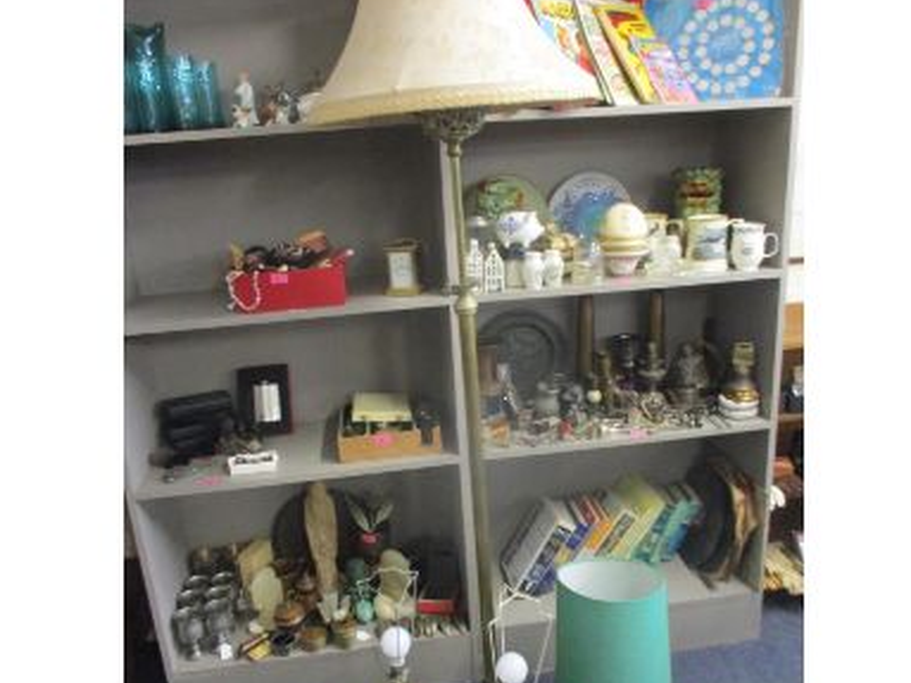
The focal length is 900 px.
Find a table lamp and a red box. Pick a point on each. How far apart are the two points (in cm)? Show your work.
Table lamp: at (612, 653), depth ~ 170.2 cm
Red box: at (288, 289), depth ~ 185.9 cm
Offset in the image plane ~ 95.2 cm
Depth offset = 185.9 - 170.2 = 15.7 cm
Straight-line distance = sqrt(offset in the image plane**2 + depth offset**2) = sqrt(95.2**2 + 15.7**2) = 96.5 cm
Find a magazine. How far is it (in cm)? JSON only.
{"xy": [600, 41], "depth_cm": 188.9}
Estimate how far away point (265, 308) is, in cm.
186.2
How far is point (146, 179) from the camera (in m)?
2.02
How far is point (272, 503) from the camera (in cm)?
228.1
